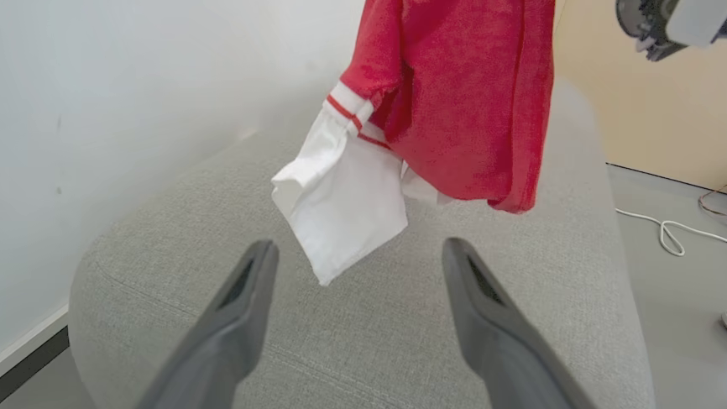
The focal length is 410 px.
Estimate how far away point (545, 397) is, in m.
0.063
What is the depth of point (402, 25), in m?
0.221
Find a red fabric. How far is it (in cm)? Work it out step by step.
Pixel: (448, 69)
Endpoints: (358, 33), (551, 57)
Size in the image = √((551 - 358)² + (57 - 33)²) = 194 px
Real size ≈ 10.5 cm
Distance from the camera = focal length × real size / size in the image = 410 × 10.5 / 194 = 22.2 cm
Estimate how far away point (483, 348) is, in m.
0.080
